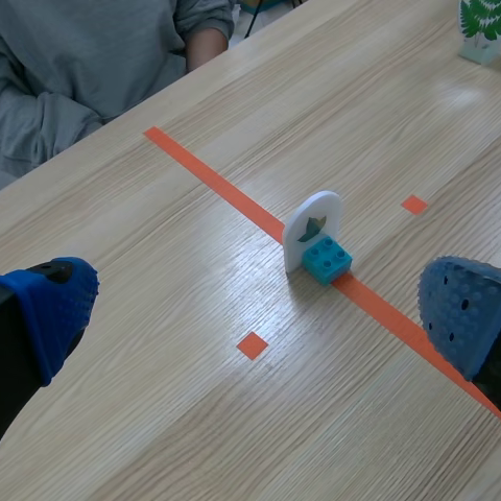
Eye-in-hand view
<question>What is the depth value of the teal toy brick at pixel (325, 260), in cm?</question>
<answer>36.3</answer>
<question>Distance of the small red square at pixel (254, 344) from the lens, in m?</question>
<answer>0.356</answer>
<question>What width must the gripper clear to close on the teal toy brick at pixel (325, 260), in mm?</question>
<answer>36</answer>
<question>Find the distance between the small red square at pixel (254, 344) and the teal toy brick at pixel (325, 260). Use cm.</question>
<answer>9.7</answer>
